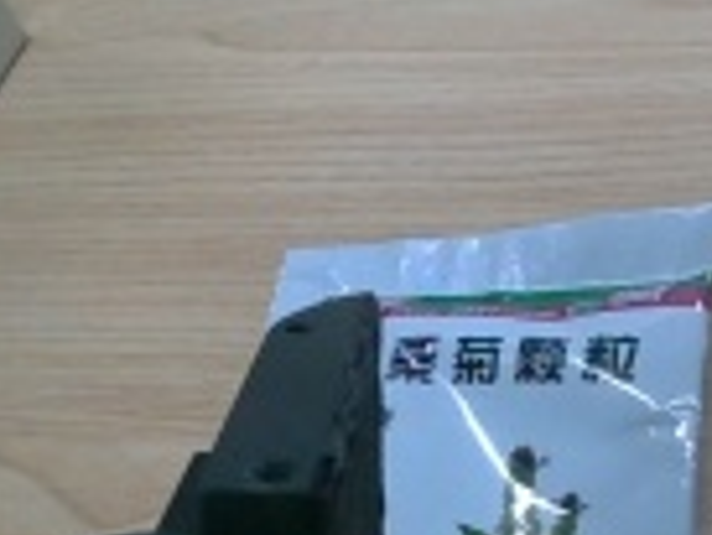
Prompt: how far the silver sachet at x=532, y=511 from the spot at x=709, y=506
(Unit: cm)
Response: 2.3

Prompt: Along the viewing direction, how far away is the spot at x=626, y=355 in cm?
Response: 14.1

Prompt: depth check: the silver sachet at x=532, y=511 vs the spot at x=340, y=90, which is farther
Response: spot at x=340, y=90

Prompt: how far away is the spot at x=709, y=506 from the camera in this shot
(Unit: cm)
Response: 13.7

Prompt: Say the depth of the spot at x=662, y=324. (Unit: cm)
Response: 14.1

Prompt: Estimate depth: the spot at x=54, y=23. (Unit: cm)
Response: 26.1

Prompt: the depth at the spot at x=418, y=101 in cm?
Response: 20.3

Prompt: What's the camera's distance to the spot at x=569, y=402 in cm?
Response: 14.0

